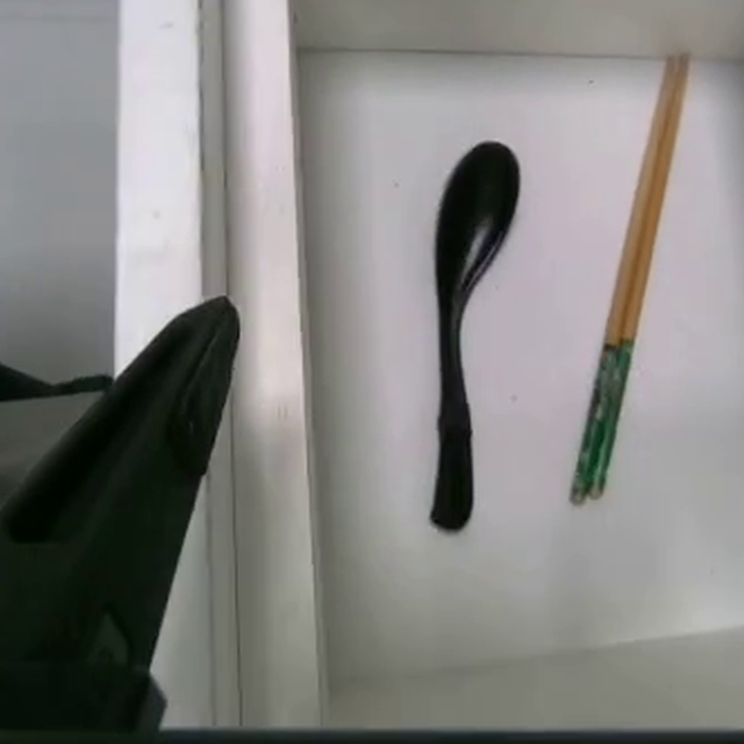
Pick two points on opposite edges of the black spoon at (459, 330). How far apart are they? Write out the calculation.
Actual size: about 16.0 cm
Opposite edges: (432, 518), (487, 141)
Apparent size = sqrt((487 - 432)^2 + (518 - 141)^2) = 381 px
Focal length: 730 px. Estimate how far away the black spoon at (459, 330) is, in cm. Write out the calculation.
Distance from the camera = focal length * actual size / apparent size = 730 * 16.0 / 381 = 30.7 cm
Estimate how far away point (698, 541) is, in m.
0.31
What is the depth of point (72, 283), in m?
0.66
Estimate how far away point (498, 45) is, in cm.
33.4
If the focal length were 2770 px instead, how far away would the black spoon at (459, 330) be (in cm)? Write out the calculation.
Distance from the camera = focal length * actual size / apparent size = 2770 * 16.0 / 381 = 116.3 cm
